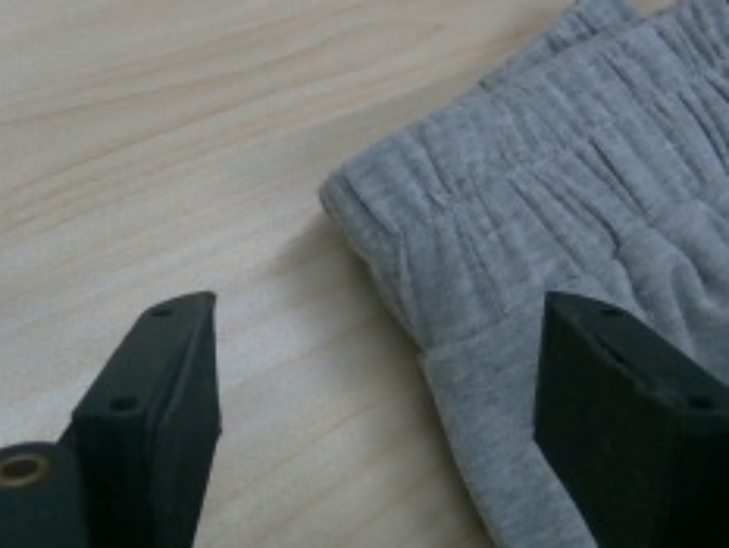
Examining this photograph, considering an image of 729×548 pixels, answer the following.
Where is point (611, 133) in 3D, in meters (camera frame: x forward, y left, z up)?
(0.173, -0.061, 0.035)

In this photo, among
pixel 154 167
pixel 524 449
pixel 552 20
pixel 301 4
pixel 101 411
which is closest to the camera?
pixel 101 411

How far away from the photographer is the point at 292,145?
17.3 centimetres

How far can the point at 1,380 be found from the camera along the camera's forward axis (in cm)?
13.1

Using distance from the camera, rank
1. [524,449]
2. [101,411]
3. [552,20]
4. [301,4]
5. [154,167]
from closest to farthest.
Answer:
[101,411] < [524,449] < [154,167] < [301,4] < [552,20]

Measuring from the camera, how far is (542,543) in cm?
12.6

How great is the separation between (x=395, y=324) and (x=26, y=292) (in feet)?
0.27

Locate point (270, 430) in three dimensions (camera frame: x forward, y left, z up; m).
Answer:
(0.144, 0.020, -0.034)

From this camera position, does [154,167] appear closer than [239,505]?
No

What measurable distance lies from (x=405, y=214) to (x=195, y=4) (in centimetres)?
9.0

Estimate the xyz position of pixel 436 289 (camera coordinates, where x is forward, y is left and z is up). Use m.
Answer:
(0.138, -0.014, -0.003)

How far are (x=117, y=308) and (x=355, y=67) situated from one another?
0.307 feet

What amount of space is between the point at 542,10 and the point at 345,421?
149 mm

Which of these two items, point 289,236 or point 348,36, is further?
point 348,36

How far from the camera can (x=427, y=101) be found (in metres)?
0.19

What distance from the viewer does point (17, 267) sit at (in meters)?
0.14

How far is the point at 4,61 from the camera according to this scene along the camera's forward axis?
0.16 meters

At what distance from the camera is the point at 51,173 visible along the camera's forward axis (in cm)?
15.1

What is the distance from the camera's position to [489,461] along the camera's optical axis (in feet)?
0.43

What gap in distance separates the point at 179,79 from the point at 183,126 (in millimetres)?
14

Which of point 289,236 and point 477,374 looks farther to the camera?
point 289,236

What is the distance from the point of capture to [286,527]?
0.14m

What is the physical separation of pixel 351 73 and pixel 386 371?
0.08m
